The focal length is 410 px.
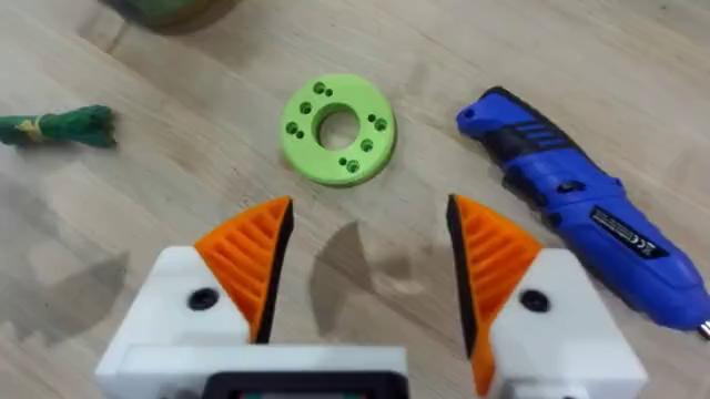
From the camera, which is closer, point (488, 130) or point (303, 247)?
point (488, 130)

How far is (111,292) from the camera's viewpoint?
32.9 centimetres

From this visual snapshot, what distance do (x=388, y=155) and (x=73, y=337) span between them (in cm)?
29.2

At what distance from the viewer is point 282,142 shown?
31.5cm

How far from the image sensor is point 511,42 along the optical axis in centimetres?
33.2

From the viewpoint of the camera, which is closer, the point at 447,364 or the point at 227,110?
the point at 447,364

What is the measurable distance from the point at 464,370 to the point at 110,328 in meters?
0.278

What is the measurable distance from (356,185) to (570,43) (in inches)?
8.16

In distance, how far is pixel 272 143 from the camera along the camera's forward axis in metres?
0.337

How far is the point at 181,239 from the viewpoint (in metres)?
0.330

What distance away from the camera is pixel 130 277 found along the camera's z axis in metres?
0.330

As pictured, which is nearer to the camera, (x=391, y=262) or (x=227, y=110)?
(x=391, y=262)

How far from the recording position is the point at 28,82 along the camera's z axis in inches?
14.52

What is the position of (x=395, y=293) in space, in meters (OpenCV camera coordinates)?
(0.027, 0.076, 0.308)

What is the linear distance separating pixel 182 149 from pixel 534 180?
10.98 inches

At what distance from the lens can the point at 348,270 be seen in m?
0.314

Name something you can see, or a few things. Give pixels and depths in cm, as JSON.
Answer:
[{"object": "green disc", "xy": [337, 126], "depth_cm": 33.1}, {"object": "screwdriver", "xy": [582, 216], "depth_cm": 26.4}]

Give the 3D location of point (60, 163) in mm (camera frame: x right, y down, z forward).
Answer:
(-261, -26, 353)
